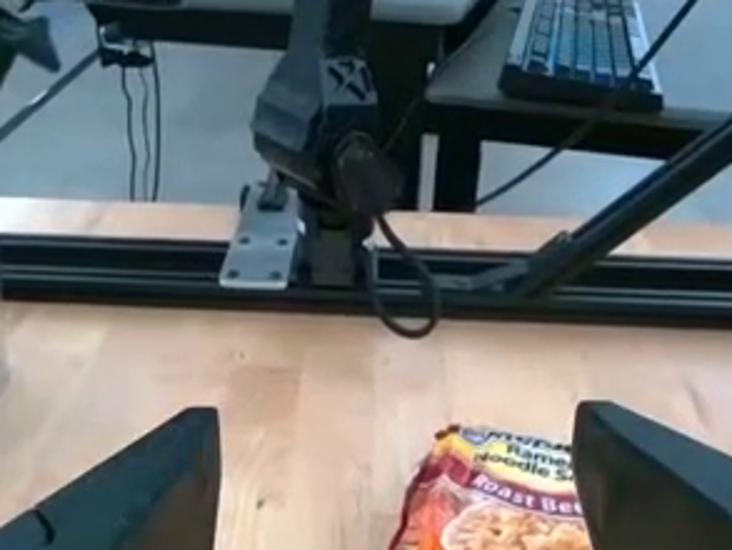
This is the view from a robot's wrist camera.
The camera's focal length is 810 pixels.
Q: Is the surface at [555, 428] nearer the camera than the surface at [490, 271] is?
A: yes
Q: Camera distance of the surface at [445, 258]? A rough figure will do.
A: Estimated at 629 millimetres.
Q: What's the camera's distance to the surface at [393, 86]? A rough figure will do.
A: 886 millimetres.
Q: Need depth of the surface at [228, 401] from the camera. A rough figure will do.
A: 502 millimetres.
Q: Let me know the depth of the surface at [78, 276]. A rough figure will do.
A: Close to 599 millimetres.
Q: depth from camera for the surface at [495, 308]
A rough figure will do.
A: The surface at [495, 308] sits about 589 millimetres away.
